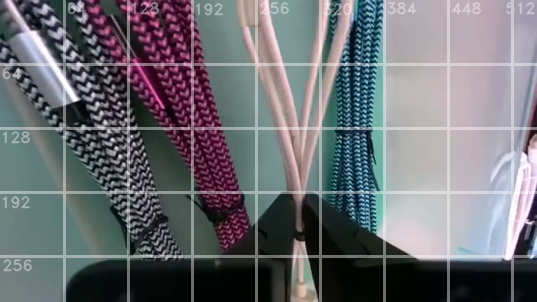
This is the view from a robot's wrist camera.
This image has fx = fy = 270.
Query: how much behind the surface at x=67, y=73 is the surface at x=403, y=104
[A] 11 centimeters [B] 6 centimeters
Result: [A]
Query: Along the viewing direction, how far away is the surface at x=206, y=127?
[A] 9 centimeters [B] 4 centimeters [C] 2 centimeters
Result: [A]
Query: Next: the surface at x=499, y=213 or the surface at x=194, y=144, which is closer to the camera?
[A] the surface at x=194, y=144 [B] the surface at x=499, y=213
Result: [A]
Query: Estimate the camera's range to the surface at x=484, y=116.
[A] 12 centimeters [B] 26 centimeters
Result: [B]
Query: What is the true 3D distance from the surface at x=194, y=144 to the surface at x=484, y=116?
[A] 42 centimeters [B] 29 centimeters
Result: [B]
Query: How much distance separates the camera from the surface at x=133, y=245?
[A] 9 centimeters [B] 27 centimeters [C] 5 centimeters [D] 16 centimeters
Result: [A]
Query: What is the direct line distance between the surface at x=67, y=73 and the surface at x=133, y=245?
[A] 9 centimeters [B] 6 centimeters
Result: [B]
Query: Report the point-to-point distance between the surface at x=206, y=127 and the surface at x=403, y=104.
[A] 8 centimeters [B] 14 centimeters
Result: [B]
